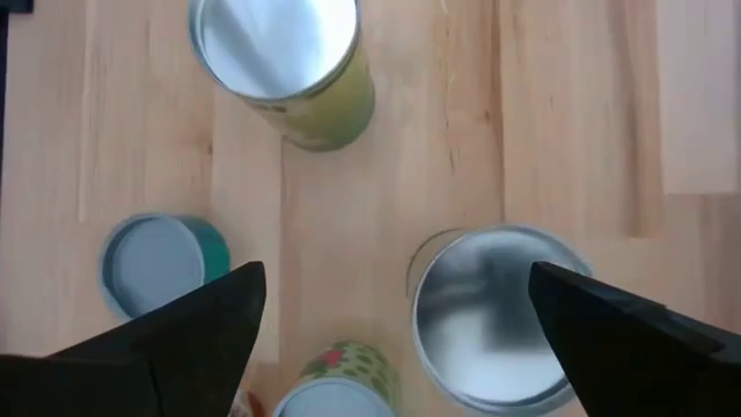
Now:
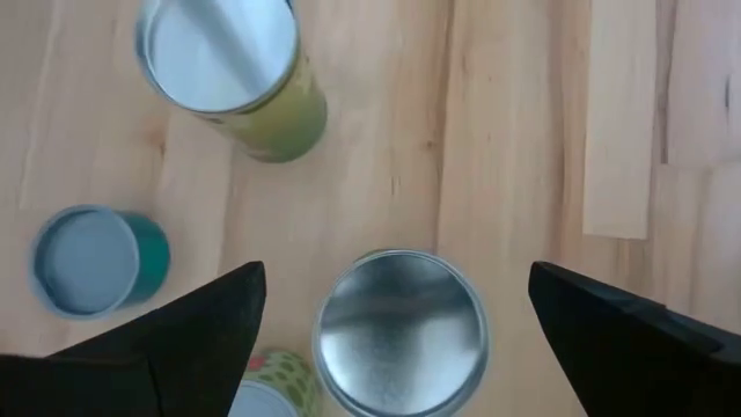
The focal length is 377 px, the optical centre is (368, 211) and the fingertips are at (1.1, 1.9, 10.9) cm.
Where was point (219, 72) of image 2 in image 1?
[277, 56]
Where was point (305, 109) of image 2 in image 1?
[359, 91]
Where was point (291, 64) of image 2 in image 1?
[354, 41]
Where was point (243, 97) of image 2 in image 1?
[305, 81]
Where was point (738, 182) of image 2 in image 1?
out of view
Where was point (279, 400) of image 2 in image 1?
[369, 395]
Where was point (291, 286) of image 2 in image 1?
[356, 277]
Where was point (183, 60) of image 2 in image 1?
[238, 47]
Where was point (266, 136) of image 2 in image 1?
[323, 123]
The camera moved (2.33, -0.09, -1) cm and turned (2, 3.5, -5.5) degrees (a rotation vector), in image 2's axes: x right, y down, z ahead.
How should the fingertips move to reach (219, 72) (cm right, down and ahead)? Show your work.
Same point in image 1: (277, 56)
Lens distortion: small
Corrected for the turn = (277, 56) rotated by (-2, -3.5, 5.5) degrees = (269, 60)
Parallax in x = 269 - 219 = 50 px
Pixels from centre = 269 - 368 = -99 px
Depth = (focal length * move right - pixels from centre * move ahead) / parallax = (377 * 2.33 - (-99) * (-1)) / 50 = (878.41 - 99) / 50 = 779.41 / 50 = 15.6 cm
Right of the camera = (x - centre x) * depth / focal length = (219 - 368) * 15.6 / 377 = -6.2 cm
Down from the camera = (y - centre y) * depth / focal length = (72 - 211) * 15.6 / 377 = -5.8 cm
From the fingertips = (right, down, depth) - fingertips = (-6.2, -5.8, 15.6) - (1.1, 1.9, 10.9) = (-7.3, -7.7, 4.7) cm
Would the fingertips close on that exact spot? no
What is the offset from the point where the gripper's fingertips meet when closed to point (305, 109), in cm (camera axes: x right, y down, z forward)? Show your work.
Same point in image 1: (359, 91)
Lens distortion: small
Corrected for the turn = (359, 91) rotated by (-2, -3.5, 5.5) degrees = (347, 104)
Parallax in x = 347 - 305 = 42 px
Pixels from centre = 347 - 368 = -21 px
Depth = (focal length * move right - pixels from centre * move ahead) / parallax = (377 * 2.33 - (-21) * (-1)) / 42 = (878.41 - 21) / 42 = 857.41 / 42 = 20.4 cm
Right of the camera = (x - centre x) * depth / focal length = (305 - 368) * 20.4 / 377 = -3.4 cm
Down from the camera = (y - centre y) * depth / focal length = (109 - 211) * 20.4 / 377 = -5.5 cm
From the fingertips = (right, down, depth) - fingertips = (-3.4, -5.5, 20.4) - (1.1, 1.9, 10.9) = (-4.5, -7.4, 9.5) cm
Would the fingertips close on that exact spot? no
